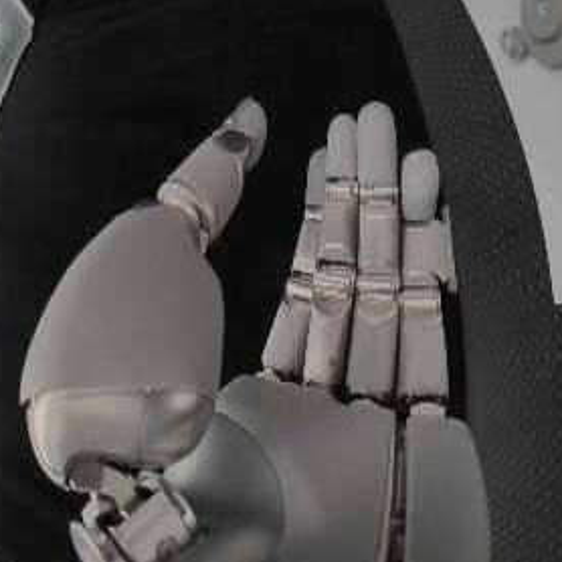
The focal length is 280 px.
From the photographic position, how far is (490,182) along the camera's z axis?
0.225m

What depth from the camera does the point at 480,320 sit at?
0.265 m

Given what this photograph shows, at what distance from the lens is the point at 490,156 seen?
217mm

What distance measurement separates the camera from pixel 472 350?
0.932 feet

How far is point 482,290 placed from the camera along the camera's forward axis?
10.20 inches

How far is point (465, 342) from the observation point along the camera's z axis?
0.299 metres
